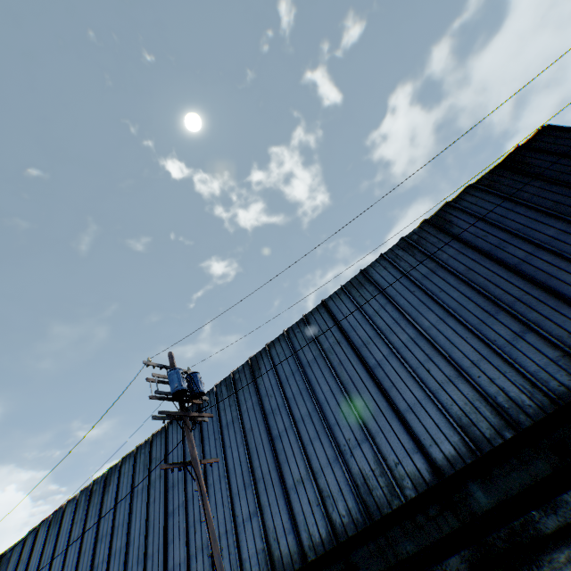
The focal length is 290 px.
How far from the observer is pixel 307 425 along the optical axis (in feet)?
43.0

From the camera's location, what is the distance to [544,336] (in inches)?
389

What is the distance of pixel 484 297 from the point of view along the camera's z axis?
11734 millimetres

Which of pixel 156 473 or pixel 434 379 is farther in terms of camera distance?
pixel 156 473

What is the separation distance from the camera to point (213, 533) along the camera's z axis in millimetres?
7359

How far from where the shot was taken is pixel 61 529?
62.4ft

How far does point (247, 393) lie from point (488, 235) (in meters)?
14.6

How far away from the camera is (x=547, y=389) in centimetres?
912

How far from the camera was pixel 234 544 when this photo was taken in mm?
12070

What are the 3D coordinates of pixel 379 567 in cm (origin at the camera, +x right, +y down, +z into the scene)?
(305, 915, 925)

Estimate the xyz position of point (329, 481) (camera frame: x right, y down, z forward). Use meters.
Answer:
(1.75, 7.75, 11.30)

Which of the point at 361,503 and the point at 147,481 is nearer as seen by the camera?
the point at 361,503

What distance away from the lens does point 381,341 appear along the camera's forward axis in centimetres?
1327

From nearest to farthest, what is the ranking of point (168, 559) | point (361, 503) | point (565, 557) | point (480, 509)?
point (565, 557), point (480, 509), point (361, 503), point (168, 559)

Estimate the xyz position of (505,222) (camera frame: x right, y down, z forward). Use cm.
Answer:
(998, -286, 1296)

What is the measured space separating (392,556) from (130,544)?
1398cm

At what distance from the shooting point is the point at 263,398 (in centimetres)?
1536

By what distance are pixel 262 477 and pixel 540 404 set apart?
11.1m

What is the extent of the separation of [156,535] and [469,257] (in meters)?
20.5

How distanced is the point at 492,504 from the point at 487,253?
30.4 ft

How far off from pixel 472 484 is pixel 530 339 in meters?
5.29

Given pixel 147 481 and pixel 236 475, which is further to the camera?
pixel 147 481

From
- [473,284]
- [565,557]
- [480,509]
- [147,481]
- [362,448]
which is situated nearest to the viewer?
[565,557]
